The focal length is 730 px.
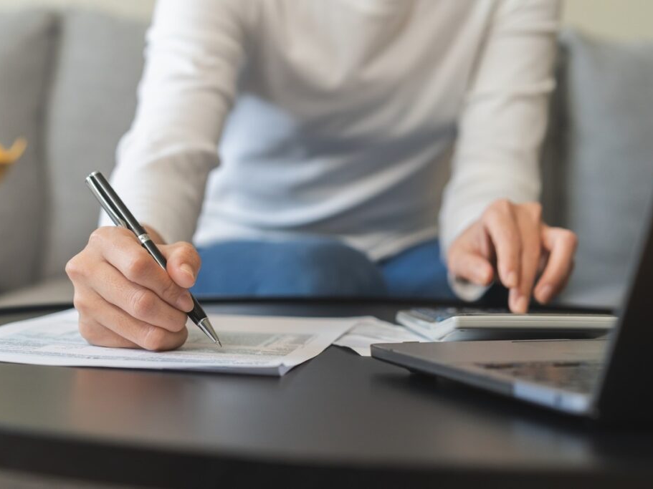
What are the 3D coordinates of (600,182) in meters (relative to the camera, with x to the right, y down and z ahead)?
(0.63, -0.14, 1.68)

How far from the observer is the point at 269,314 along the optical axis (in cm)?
74

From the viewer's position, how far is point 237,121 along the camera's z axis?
51.4 inches

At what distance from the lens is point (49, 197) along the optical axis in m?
1.70

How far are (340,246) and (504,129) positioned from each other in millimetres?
404

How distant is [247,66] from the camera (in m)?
1.23

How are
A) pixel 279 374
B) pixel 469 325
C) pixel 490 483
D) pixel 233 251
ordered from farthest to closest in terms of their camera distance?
1. pixel 233 251
2. pixel 469 325
3. pixel 279 374
4. pixel 490 483

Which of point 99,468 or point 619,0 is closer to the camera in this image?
point 99,468

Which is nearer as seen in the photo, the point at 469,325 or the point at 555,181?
the point at 469,325

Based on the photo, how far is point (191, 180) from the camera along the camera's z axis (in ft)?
2.96

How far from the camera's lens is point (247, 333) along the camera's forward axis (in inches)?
23.2

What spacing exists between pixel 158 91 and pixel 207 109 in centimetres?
7

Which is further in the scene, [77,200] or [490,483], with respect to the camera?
[77,200]

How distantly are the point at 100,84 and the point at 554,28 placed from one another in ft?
3.33

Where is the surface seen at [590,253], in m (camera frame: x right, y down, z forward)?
(0.61, 0.02, 1.69)

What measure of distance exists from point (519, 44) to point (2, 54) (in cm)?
118

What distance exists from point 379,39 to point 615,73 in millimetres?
736

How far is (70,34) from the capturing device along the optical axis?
1.77 metres

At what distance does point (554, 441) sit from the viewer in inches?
11.5

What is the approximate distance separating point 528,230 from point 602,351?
376mm

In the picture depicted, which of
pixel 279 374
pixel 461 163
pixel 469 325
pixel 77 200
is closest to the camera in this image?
pixel 279 374

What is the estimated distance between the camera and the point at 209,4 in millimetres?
1033

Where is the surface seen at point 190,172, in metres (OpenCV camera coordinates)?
(-0.17, -0.09, 0.90)
